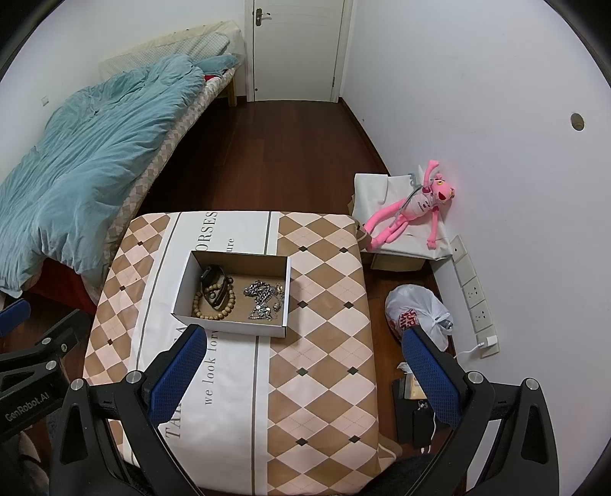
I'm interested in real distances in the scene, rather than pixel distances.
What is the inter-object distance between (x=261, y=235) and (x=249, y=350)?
23.6 centimetres

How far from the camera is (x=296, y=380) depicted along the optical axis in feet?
1.115

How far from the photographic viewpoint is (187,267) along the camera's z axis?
14.26 inches

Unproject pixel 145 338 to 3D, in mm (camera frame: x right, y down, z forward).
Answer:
(-294, 146, 347)

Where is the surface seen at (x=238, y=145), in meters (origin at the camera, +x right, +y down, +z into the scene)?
(-0.453, -0.790, 1.458)

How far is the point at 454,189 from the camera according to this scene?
70.8 cm

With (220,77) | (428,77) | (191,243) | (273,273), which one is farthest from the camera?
(220,77)

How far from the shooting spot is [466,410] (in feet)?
0.158

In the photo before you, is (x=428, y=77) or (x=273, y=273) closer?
(x=273, y=273)

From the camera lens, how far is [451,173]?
70.8cm

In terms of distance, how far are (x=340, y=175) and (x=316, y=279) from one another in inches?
41.77

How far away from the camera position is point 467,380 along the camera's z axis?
2.40 inches

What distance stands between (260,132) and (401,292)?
1477mm

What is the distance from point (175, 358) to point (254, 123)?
197.5cm

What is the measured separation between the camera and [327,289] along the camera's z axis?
0.433 m

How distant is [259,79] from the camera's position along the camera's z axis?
1.749 m

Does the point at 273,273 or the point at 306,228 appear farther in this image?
the point at 306,228

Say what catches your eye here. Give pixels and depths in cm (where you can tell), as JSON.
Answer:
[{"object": "wooden bead bracelet", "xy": [217, 316]}, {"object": "pink plush toy", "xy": [412, 214], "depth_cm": 83.4}, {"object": "black band", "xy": [216, 286]}, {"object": "desk", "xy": [325, 382], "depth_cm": 34.1}, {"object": "white plastic bag", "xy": [416, 313], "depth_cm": 69.9}]
